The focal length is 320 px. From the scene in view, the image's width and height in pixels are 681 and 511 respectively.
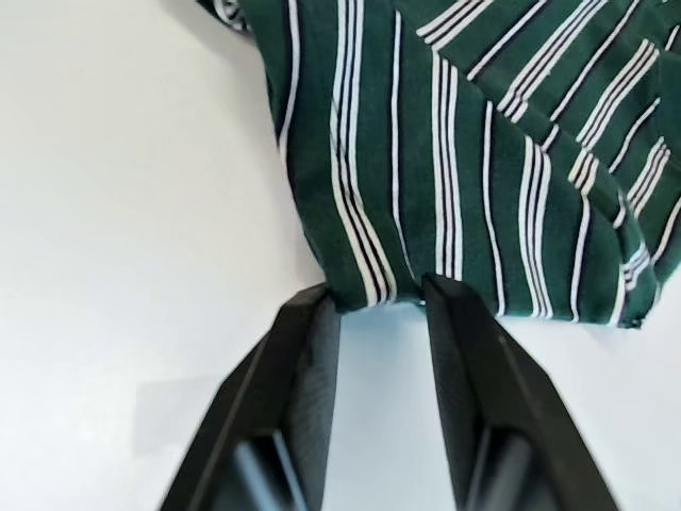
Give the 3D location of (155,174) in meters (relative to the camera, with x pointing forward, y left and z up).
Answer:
(0.100, 0.061, 0.031)

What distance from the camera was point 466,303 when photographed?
74 mm

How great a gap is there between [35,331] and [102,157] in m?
0.052

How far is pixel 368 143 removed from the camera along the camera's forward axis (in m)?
0.115

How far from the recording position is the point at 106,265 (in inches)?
3.65

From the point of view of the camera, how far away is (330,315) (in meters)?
0.081

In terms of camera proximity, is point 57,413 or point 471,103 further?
point 471,103

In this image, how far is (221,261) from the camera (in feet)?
0.335

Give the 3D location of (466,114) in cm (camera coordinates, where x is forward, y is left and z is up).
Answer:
(13.5, -4.7, 6.6)

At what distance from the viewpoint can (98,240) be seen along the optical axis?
0.305 ft

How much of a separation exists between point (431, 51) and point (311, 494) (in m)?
0.154

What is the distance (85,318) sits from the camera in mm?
90

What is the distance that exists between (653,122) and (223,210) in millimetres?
246

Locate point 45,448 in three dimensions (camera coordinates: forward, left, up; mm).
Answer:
(82, 80, -46)

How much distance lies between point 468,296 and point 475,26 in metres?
0.140

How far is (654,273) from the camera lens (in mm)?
168

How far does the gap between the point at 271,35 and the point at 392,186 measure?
0.192 ft

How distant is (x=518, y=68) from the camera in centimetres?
15.2

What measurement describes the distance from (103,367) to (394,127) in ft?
0.397

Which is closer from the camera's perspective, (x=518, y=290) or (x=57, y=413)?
(x=57, y=413)
